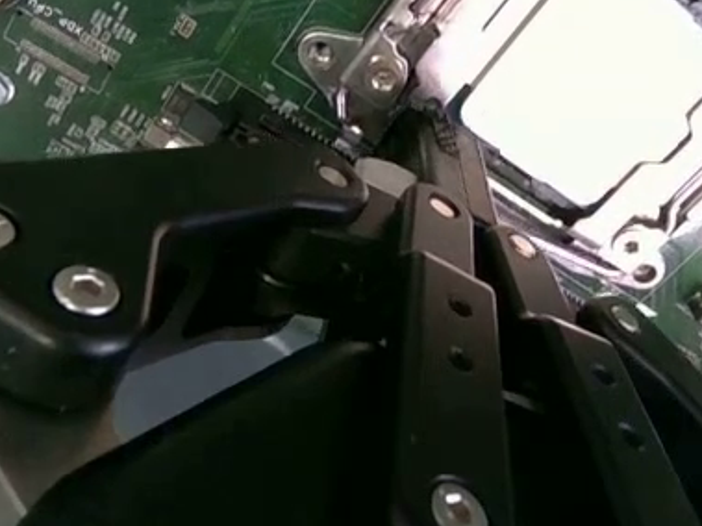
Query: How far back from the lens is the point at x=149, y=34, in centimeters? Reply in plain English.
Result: From the lens, the point at x=149, y=34 is about 15.0 cm away.
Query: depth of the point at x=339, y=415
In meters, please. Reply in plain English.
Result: The point at x=339, y=415 lies at roughly 0.082 m from the camera.
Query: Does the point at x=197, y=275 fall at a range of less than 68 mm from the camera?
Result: nope
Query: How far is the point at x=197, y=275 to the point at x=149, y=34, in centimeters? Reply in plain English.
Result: Straight-line distance, the point at x=197, y=275 to the point at x=149, y=34: 7.5 cm.
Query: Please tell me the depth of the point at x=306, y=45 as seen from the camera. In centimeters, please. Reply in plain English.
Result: The point at x=306, y=45 has a depth from the camera of 14.9 cm.
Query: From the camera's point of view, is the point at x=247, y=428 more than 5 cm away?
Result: yep
